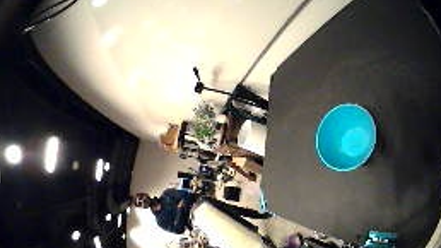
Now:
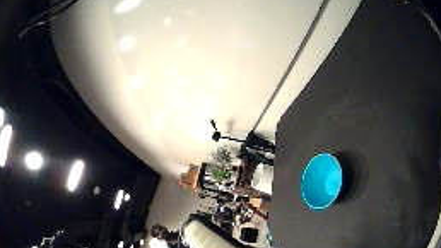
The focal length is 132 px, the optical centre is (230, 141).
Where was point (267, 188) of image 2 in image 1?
[256, 147]
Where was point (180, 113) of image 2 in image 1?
[156, 63]
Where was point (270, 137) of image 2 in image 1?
[262, 91]
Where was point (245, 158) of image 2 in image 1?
[230, 114]
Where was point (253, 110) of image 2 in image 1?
[244, 58]
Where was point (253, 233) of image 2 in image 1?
[236, 192]
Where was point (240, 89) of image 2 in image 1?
[232, 30]
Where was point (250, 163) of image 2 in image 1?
[235, 120]
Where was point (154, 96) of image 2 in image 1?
[126, 44]
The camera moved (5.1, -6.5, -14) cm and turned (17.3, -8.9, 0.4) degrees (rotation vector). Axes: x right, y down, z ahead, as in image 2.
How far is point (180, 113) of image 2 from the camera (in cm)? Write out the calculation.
Same point in image 1: (156, 63)
Lens distortion: too large to triangulate
Estimated depth ≈ 138.0 cm
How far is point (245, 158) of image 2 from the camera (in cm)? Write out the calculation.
Same point in image 1: (230, 114)
Lens distortion: small
With the camera's turn undone = (230, 114) rotated by (-17.3, 8.9, -0.4) degrees = (251, 154)
Disparity in x = 251 - 245 = 6 px, too small to triangulate
Estimated depth ≈ 168.7 cm
